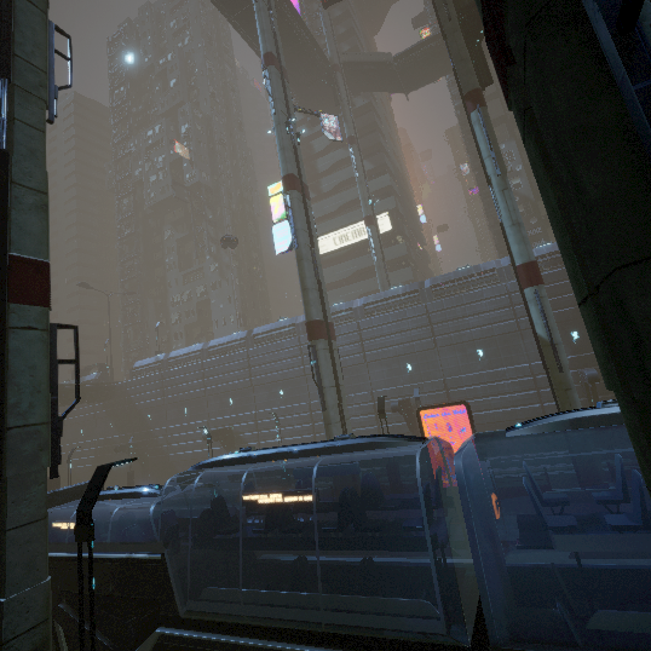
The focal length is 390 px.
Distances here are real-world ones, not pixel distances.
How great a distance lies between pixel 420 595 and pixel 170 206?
2711 inches

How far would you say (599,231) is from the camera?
2.63 m

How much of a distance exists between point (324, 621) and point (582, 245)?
7.45 m

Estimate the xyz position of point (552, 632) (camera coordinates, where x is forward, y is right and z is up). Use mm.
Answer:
(7400, 4098, -5519)

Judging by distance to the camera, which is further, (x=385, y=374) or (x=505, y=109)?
(x=505, y=109)

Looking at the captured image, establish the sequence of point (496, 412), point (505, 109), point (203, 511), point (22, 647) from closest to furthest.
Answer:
point (22, 647), point (203, 511), point (496, 412), point (505, 109)

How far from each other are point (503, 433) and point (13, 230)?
29.5m

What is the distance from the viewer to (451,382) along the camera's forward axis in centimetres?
2979

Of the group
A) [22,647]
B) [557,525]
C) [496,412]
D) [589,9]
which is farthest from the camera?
[496,412]

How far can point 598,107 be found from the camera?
98.7 inches

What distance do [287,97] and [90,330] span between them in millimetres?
69702

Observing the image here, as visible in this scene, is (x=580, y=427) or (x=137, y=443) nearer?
(x=580, y=427)

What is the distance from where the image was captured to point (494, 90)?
40772mm

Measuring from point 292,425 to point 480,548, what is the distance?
30.1 metres

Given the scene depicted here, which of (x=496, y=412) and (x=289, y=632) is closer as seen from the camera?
(x=289, y=632)

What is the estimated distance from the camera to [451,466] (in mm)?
27647

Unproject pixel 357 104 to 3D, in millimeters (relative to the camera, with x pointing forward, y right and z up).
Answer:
(48461, 4129, 28640)

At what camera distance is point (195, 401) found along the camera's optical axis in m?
41.3

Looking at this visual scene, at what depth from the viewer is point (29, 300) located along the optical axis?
8.36 m

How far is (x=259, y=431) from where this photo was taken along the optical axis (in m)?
37.4

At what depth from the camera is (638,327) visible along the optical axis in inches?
96.5

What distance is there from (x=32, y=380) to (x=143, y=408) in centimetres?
3985

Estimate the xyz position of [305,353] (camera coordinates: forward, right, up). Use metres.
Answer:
(35.64, -1.85, -2.51)
